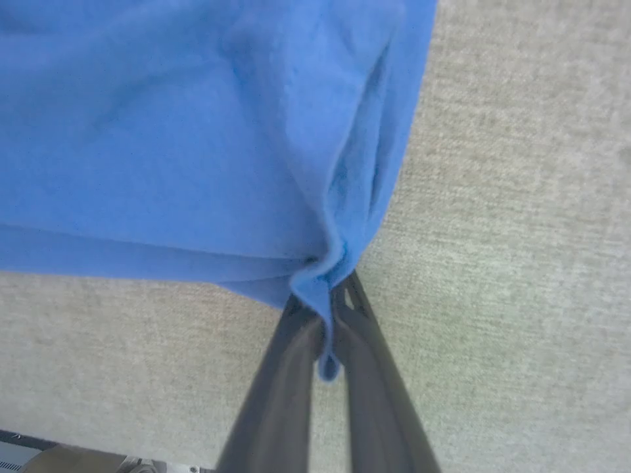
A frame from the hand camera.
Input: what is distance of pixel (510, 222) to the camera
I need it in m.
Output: Pixel (510, 222) sits about 0.083 m away.
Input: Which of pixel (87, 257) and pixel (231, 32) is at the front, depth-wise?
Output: It looks like pixel (231, 32) is nearer.
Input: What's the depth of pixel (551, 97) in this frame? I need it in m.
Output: Pixel (551, 97) sits about 0.075 m away.
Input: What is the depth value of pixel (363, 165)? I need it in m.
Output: 0.079 m or so.
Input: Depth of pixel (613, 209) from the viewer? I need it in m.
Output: About 0.080 m from the camera.
